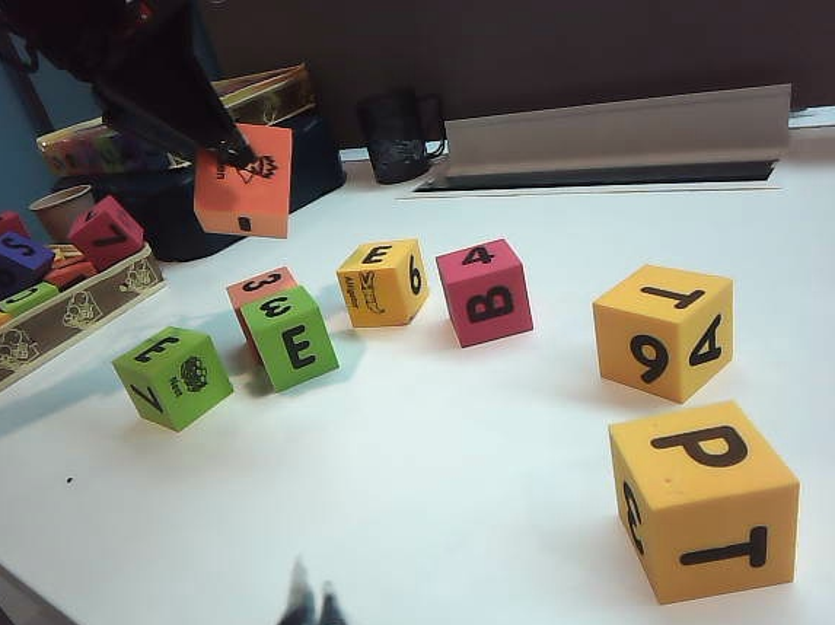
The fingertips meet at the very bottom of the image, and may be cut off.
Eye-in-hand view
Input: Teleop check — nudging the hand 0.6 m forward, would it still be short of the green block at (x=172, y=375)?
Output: No
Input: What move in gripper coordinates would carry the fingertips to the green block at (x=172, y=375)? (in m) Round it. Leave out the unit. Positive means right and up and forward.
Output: (-0.13, -0.17, 0.30)
